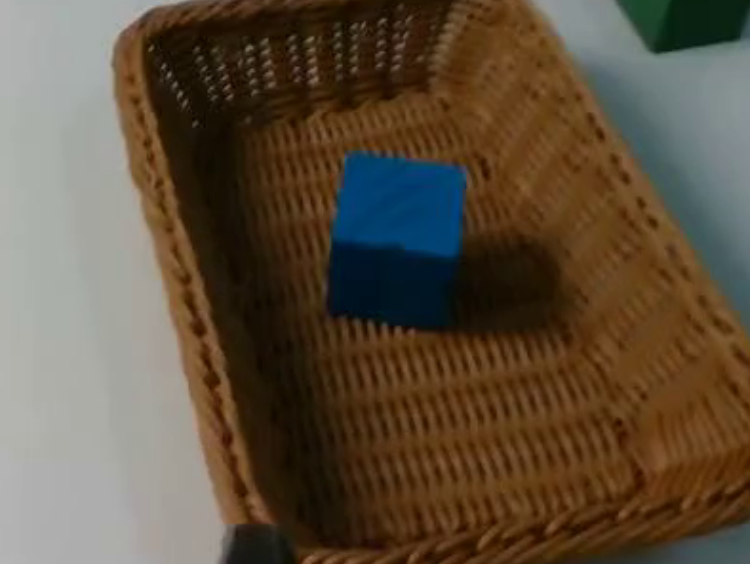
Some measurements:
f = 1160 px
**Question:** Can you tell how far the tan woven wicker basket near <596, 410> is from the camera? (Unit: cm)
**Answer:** approximately 47.0 centimeters

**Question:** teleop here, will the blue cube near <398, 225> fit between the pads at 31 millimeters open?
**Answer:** no

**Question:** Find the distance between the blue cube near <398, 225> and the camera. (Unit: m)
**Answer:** approximately 0.463 meters

